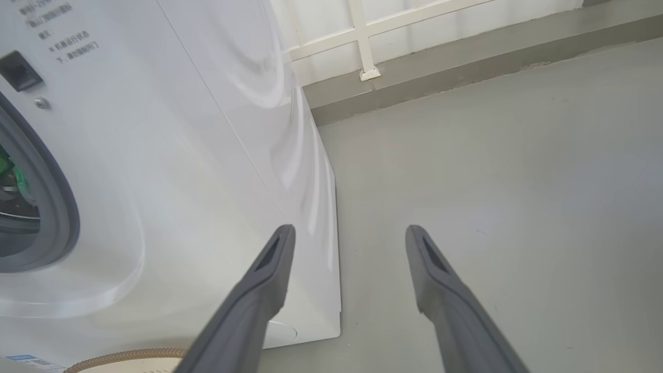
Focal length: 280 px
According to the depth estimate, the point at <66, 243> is 11.0 inches from the camera.
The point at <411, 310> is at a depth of 16.4 inches.
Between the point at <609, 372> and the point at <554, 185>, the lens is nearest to the point at <609, 372>.
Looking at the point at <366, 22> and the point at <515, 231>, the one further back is the point at <366, 22>.
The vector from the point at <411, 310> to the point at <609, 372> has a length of 9.1 inches.
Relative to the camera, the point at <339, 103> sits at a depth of 34.4 inches.
